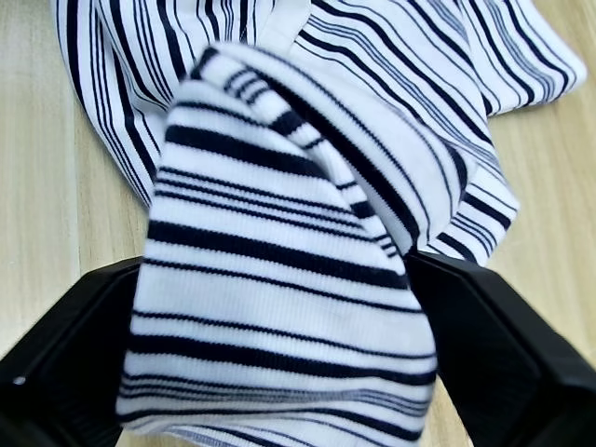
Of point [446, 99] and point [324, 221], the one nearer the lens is point [324, 221].
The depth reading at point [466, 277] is 6.4 centimetres.
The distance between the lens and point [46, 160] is 11.8 centimetres.
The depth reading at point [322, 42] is 13.2 centimetres.
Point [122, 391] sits 6.3 centimetres from the camera.
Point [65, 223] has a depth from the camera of 11.6 centimetres.
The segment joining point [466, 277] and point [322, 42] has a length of 12.4 centimetres.
